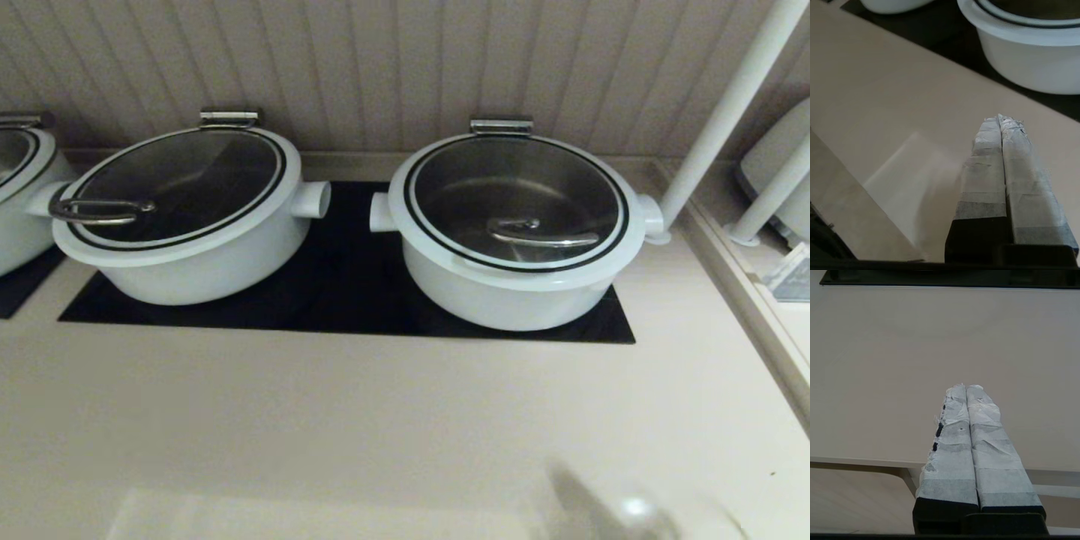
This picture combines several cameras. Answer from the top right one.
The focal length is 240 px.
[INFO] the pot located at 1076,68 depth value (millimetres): 295
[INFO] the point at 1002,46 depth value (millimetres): 339
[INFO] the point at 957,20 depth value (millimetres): 530
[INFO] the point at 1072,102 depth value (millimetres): 332
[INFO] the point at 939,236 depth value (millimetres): 314
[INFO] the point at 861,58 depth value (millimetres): 586
